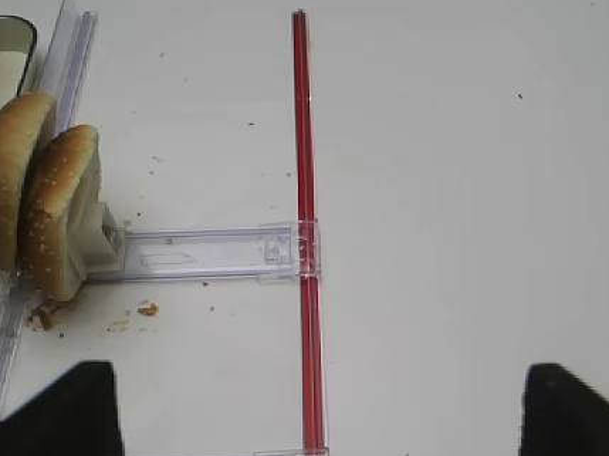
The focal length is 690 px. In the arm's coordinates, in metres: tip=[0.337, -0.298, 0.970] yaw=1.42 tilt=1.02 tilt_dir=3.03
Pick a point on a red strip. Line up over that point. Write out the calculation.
Red strip: pixel (313, 377)
Going straight down, the gripper lands: below the picture
Error right in the picture ~ -0.015 m
Error up in the picture ~ 0.107 m
Picture right, in the arm's axes = (cos(yaw), sin(yaw)) = (cos(1.42), sin(1.42)) = (0.150, 0.989)
Picture up, in the arm's axes = (-sin(yaw), cos(yaw)) = (-0.989, 0.150)
Move = error right * picture right + error up * picture up = -0.015 * (0.150, 0.989) + 0.107 * (-0.989, 0.150) = (-0.108, 0.001) m
Target = tip + move = (0.337, -0.298) + (-0.108, 0.001) = (0.229, -0.297) m
Length of the move = sqrt((-0.108)**2 + 0.001**2) = 0.108 m
Lined up already (within 0.02 m)? 0.108 >= 0.02, so no
